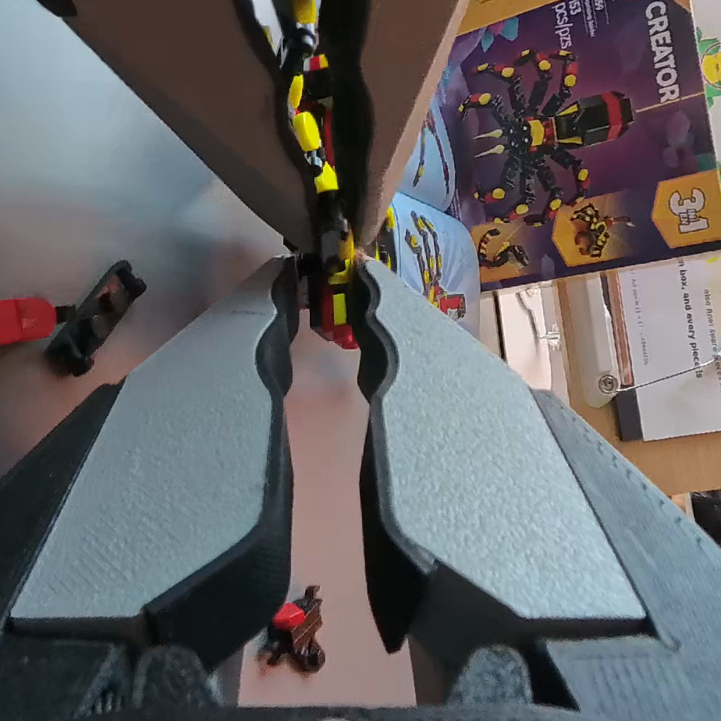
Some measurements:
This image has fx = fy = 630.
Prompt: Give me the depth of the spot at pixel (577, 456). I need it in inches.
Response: 3.4 in.

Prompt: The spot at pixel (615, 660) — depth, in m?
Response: 0.064 m.

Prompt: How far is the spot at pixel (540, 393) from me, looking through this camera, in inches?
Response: 3.8 in.

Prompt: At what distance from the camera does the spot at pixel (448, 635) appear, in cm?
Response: 7.2 cm.

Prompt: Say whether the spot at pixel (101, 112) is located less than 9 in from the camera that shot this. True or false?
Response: True.

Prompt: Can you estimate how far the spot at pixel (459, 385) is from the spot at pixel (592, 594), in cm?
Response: 3.6 cm.

